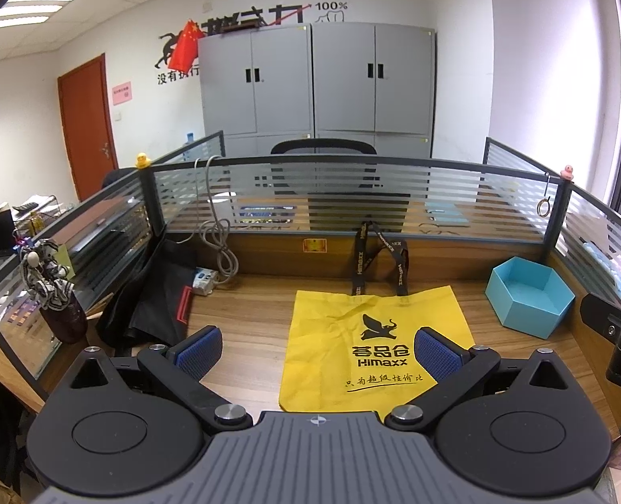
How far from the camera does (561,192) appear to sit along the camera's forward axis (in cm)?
65.0

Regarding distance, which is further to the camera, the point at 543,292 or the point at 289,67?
the point at 289,67

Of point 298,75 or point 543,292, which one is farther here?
point 298,75

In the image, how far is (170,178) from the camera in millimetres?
778

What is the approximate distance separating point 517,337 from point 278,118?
2.250 metres

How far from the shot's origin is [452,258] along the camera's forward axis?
2.586 ft

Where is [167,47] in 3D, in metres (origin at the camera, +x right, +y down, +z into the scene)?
(-1.517, -2.144, 2.330)

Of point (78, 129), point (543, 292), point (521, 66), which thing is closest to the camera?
point (543, 292)

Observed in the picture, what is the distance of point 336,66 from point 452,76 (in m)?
0.882

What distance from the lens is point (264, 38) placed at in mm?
1921

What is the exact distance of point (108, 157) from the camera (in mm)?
3024

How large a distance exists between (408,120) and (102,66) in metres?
3.497

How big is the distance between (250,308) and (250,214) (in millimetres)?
257

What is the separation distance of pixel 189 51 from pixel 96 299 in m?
2.306

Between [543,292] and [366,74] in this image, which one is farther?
[366,74]

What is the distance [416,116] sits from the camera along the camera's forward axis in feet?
6.880

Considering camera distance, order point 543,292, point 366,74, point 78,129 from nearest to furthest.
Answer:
point 543,292, point 366,74, point 78,129

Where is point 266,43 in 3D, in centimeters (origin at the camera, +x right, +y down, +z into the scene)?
(-36.6, -165.7, 194.4)

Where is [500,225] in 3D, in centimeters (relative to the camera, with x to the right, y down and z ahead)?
(54.8, -7.8, 74.3)

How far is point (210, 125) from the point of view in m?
2.341

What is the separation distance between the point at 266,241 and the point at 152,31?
10.414ft

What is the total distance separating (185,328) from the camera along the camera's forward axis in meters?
0.659

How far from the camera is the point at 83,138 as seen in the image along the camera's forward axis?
290.8 cm
